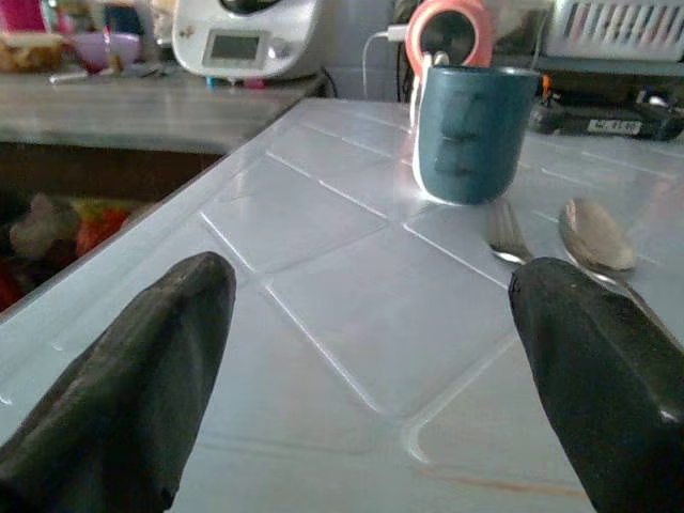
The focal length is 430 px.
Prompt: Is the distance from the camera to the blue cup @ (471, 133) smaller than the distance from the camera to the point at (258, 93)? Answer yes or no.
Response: Yes.

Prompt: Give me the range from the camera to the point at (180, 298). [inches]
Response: Looks like 2.9 in.

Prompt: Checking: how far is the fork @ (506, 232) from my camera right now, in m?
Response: Around 0.278 m.

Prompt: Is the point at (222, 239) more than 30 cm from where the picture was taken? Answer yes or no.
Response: No.

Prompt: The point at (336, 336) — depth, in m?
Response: Somewhere near 0.178 m.

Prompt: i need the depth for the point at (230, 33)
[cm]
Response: Roughly 82.4 cm.

